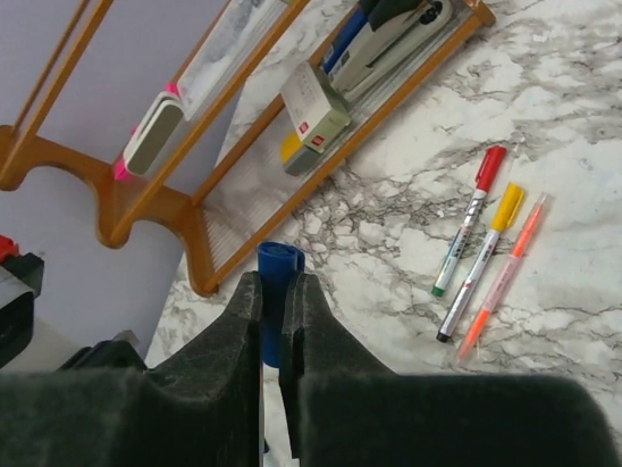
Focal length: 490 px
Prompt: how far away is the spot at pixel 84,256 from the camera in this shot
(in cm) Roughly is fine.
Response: 75 cm

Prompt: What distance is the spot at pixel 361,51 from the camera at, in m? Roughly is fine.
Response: 0.53 m

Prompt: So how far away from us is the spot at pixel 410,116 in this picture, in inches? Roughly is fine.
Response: 21 in

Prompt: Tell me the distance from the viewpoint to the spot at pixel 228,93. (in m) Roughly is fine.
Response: 0.51 m

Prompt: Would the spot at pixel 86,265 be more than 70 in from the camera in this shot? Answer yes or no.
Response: no

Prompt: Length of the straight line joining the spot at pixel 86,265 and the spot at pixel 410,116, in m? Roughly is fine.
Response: 0.54 m

